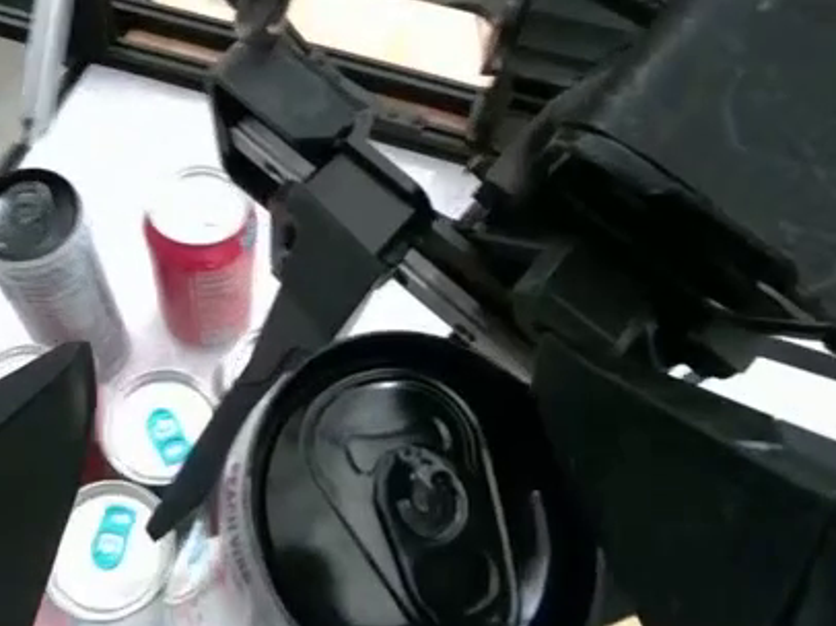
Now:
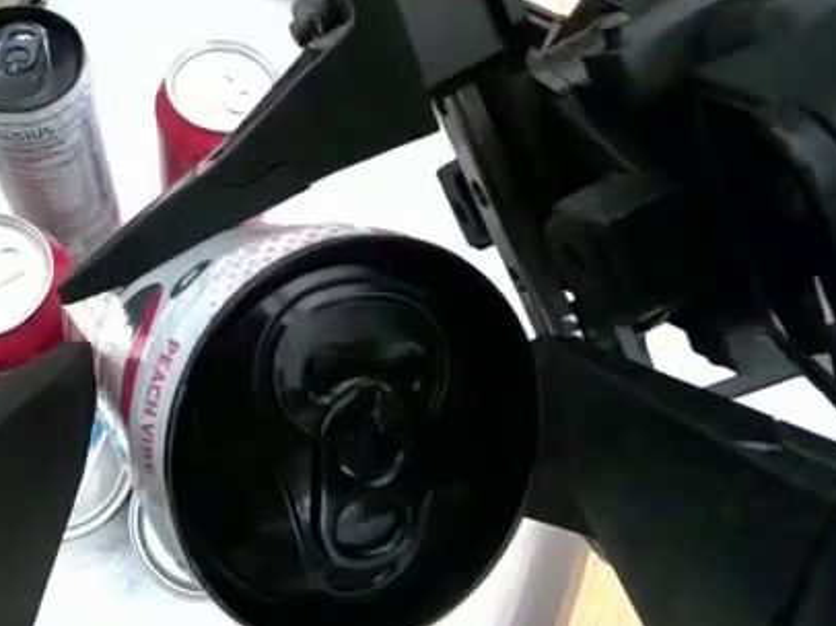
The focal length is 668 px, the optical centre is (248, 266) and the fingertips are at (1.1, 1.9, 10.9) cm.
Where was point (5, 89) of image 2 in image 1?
[18, 240]
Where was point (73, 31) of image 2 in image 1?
[67, 185]
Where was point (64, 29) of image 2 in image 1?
[60, 184]
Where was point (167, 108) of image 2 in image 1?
[155, 233]
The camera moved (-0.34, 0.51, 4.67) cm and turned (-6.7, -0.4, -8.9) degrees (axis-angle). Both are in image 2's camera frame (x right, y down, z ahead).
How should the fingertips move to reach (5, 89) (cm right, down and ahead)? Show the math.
In image 1: (18, 240)
Lens distortion: small
With the camera's turn undone = (18, 240) rotated by (6.7, 0.4, 8.9) degrees = (33, 126)
Shift in y = 126 − 89 = 37 px
Pixels from centre = 126 − 266 = -140 px
Depth = (focal length × move down − pixels from centre × move ahead) / shift = (668 × 0.51 − (-140) × 4.67) / 37 = (340.68 − (-653.8)) / 37 = 994.48 / 37 = 26.9 cm
Right of the camera = (x − centre x) × depth / focal length = (5 − 248) × 26.9 / 668 = -9.8 cm
Down from the camera = (y − centre y) × depth / focal length = (89 − 266) × 26.9 / 668 = -7.1 cm
Offset = (right, down, depth) − fingertips = (-9.8, -7.1, 26.9) − (1.1, 1.9, 10.9) = (-10.9, -9.0, 16.0) cm
Between the fingers? no
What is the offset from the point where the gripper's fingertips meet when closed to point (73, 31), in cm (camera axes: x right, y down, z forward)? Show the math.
In image 1: (67, 185)
Lens distortion: small
With the camera's turn undone = (67, 185) rotated by (6.7, 0.4, 8.9) degrees = (89, 77)
Shift in y = 77 − 31 = 46 px
Pixels from centre = 77 − 266 = -189 px
Depth = (focal length × move down − pixels from centre × move ahead) / shift = (668 × 0.51 − (-189) × 4.67) / 46 = (340.68 − (-882.63)) / 46 = 1223.31 / 46 = 26.6 cm
Right of the camera = (x − centre x) × depth / focal length = (73 − 248) × 26.6 / 668 = -7.0 cm
Down from the camera = (y − centre y) × depth / focal length = (31 − 266) × 26.6 / 668 = -9.4 cm
Offset = (right, down, depth) − fingertips = (-7.0, -9.4, 26.6) − (1.1, 1.9, 10.9) = (-8.1, -11.3, 15.7) cm
Between the fingers? no
